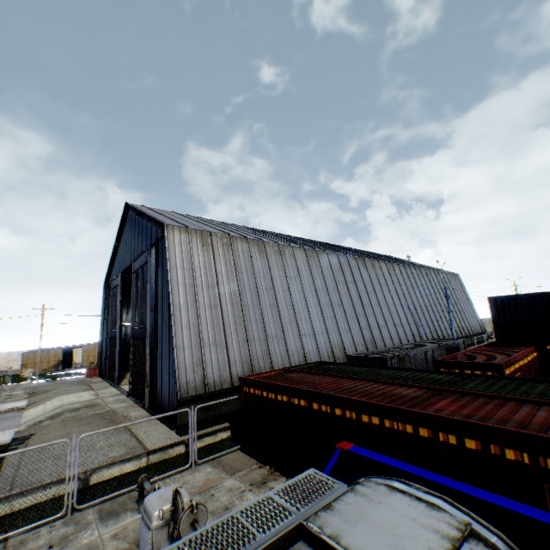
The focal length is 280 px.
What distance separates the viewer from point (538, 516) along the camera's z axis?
114 inches

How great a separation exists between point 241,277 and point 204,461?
10260mm

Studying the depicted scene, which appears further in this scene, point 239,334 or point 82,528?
point 239,334

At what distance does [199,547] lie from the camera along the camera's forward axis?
2805 mm

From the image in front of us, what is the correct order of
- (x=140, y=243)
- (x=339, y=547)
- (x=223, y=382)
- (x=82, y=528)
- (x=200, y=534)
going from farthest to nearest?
(x=140, y=243), (x=223, y=382), (x=82, y=528), (x=200, y=534), (x=339, y=547)

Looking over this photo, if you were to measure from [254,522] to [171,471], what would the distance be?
8.80m

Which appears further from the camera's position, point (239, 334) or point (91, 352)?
point (91, 352)

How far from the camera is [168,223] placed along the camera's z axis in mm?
17078

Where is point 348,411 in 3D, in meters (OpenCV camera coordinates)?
(2.06, 3.83, 7.72)

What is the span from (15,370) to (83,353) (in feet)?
39.7

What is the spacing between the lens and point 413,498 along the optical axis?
11.0 feet

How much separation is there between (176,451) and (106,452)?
2736mm

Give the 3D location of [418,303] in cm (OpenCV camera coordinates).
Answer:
(1686, 339, 3241)

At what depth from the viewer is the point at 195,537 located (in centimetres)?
295

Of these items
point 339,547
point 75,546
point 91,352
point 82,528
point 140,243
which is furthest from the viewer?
point 91,352

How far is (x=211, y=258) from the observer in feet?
56.6

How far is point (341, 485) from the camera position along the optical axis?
3.68m

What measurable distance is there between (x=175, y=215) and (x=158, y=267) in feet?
29.4

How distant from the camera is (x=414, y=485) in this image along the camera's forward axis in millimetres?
3613

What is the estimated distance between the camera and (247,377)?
460 inches

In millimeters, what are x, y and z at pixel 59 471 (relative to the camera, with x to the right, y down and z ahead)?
(-7694, 7018, 9828)

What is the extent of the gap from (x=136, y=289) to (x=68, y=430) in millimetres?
10039

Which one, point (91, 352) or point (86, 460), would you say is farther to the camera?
point (91, 352)
